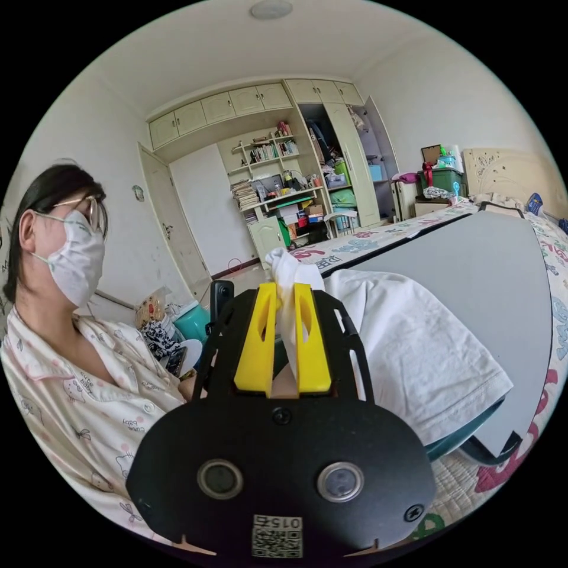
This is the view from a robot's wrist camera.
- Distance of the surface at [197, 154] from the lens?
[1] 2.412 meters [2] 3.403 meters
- [2]
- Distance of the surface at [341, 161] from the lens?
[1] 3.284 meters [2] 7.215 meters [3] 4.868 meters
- [1]
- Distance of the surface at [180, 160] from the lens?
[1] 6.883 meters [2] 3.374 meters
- [2]
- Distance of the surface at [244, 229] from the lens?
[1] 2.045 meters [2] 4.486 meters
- [2]
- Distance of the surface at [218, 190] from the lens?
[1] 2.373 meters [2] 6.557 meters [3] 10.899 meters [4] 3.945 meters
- [4]
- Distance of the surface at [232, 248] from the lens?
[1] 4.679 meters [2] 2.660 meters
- [1]
